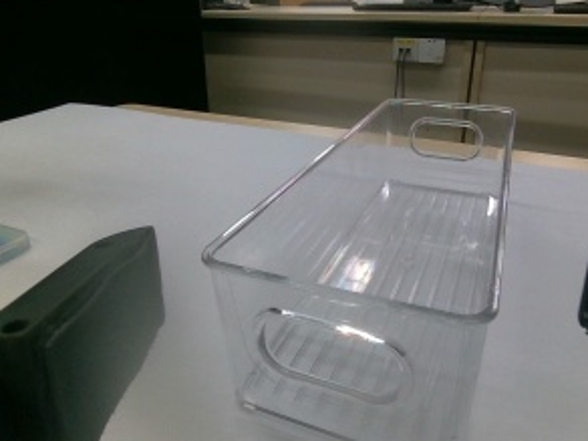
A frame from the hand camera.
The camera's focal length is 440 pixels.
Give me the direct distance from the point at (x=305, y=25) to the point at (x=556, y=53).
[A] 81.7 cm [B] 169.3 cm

[A]

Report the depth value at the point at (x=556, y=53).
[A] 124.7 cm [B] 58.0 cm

[A]

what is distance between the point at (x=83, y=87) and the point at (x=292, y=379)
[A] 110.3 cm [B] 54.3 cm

[A]

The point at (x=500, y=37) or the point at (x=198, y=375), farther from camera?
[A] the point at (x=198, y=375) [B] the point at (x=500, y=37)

[B]

